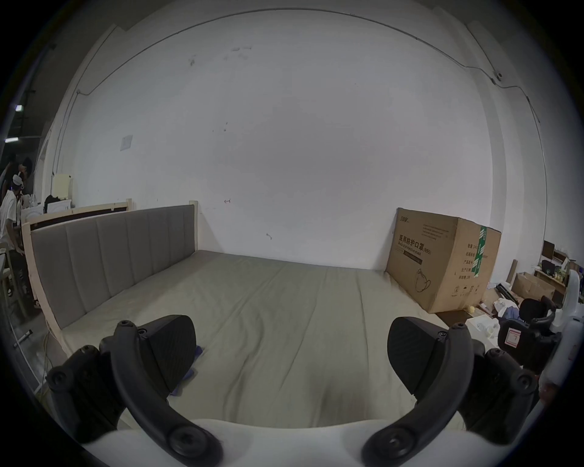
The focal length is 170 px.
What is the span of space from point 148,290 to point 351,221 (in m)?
1.290

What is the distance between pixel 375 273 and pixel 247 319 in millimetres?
954

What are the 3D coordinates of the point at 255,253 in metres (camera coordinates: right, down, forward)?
(-0.274, 0.141, 1.259)

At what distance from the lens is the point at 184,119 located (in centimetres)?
105.8

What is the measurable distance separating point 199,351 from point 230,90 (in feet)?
5.368

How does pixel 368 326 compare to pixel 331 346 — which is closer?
pixel 331 346

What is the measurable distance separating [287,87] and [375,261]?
1507mm

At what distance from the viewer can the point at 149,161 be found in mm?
1128

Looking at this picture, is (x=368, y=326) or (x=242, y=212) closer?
(x=368, y=326)

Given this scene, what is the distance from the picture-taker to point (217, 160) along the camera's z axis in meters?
1.135

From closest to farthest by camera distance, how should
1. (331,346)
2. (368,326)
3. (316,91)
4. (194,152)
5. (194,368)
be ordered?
1. (194,368)
2. (331,346)
3. (368,326)
4. (316,91)
5. (194,152)

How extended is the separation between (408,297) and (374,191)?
74.8 cm

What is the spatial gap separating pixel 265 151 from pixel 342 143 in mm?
542

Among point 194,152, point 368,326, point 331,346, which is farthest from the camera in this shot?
point 194,152

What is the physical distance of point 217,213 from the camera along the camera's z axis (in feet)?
3.980

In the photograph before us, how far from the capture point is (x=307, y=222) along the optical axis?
3.936 feet

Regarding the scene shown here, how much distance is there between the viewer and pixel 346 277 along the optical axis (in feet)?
3.421

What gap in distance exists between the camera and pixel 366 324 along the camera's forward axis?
588 mm

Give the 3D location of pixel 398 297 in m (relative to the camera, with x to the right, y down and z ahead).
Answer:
(0.596, 0.354, 0.811)

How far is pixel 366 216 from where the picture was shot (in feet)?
3.842

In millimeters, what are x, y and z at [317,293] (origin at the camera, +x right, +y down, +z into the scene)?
(124, 294, 822)

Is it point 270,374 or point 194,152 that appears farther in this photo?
point 194,152

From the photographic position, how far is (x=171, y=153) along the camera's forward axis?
1.119m
